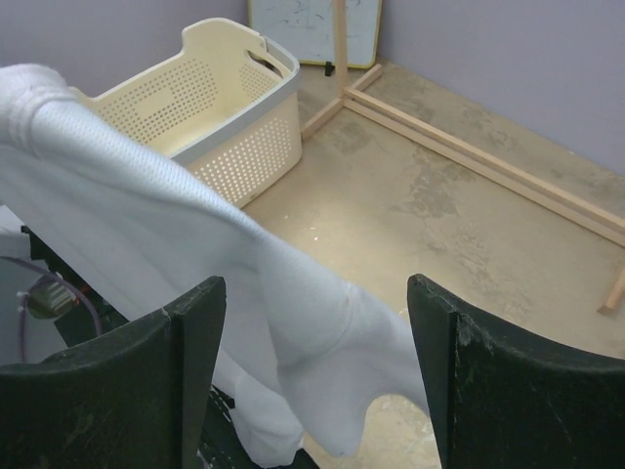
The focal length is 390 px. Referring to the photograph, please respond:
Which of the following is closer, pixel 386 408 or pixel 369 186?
pixel 386 408

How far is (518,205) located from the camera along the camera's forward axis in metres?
0.662

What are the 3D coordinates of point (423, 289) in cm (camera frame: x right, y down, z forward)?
(3.5, 1.7, 12.7)

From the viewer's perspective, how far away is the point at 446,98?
0.829 metres

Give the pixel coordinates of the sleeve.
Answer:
(342, 342)

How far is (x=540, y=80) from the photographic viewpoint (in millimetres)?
693

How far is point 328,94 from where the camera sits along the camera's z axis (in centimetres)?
86.1

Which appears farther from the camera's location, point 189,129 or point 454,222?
point 189,129

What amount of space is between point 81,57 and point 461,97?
2.507ft

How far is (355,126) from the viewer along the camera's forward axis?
79.8 centimetres

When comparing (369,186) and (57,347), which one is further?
(369,186)

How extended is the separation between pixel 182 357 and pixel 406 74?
914 millimetres

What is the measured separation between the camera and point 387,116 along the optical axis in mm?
775

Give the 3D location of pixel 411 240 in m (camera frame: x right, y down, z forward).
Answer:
(0.154, 0.002, 0.641)

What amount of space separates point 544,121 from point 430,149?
0.741 feet

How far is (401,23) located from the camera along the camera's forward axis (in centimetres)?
83.6

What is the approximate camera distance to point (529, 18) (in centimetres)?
64.5

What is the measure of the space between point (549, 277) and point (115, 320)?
2.169 feet
